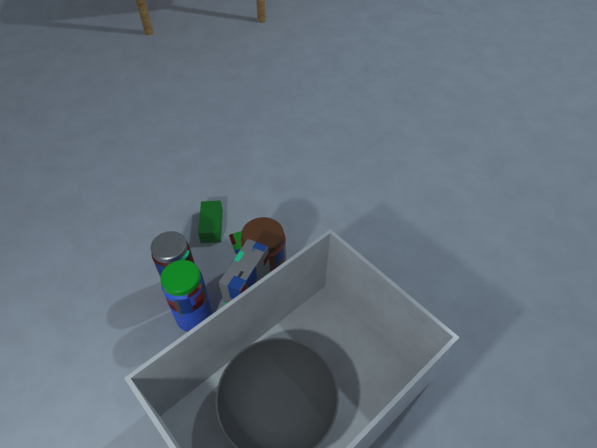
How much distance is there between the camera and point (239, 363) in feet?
2.396

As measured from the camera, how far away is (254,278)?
0.720 metres

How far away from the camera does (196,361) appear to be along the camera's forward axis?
0.695 m

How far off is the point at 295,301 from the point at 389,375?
0.207m

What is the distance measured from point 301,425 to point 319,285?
0.820ft

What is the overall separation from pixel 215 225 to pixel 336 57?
76.5 cm

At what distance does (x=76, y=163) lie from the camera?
1.097 meters

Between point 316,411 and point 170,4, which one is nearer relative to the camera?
point 316,411

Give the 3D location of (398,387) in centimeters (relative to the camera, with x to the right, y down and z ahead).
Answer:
(16.7, 27.4, 75.3)

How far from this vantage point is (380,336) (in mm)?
809

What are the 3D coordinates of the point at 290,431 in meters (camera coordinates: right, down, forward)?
(-0.012, 0.325, 0.705)

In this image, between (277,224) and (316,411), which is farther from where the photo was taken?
(277,224)

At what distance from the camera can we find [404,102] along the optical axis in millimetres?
1260

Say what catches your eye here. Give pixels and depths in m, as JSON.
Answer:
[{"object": "block", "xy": [210, 222], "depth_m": 0.938}, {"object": "jar", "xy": [186, 293], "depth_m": 0.718}, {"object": "bowl", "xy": [277, 396], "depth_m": 0.739}]

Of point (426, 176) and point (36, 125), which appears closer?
point (426, 176)

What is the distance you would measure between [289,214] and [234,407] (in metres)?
0.430

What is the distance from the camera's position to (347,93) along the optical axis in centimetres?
128.5

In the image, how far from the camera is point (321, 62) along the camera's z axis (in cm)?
138.8
